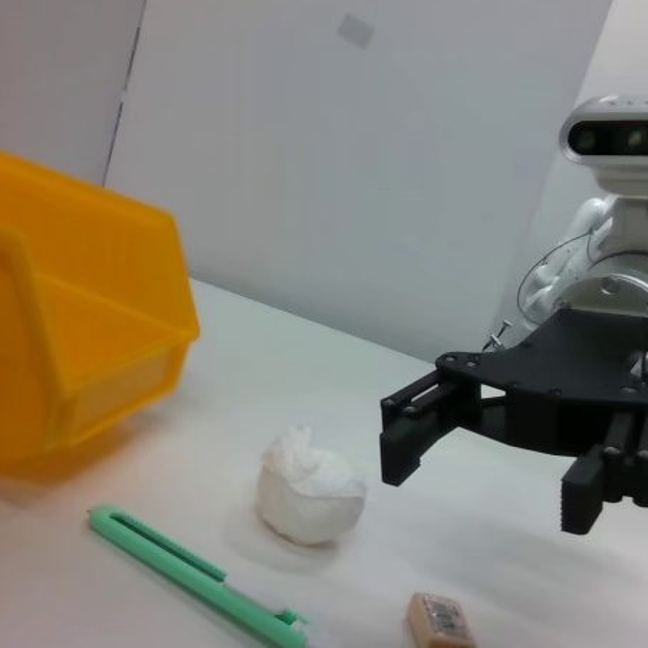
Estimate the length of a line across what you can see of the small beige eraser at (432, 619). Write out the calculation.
Real size ~ 2.5 cm
Endpoints: (407, 619), (464, 619)
Size in the image = 464 - 407 = 57 px
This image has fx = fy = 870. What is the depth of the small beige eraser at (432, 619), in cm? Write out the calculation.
Depth = focal length * real size / size in the image = 870 * 2.5 / 57 = 38.2 cm
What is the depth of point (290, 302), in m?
0.863
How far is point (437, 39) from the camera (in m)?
0.789
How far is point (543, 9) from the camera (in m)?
0.766
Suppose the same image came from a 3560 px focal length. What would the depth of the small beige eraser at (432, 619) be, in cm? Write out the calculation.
Depth = focal length * real size / size in the image = 3560 * 2.5 / 57 = 156.1 cm
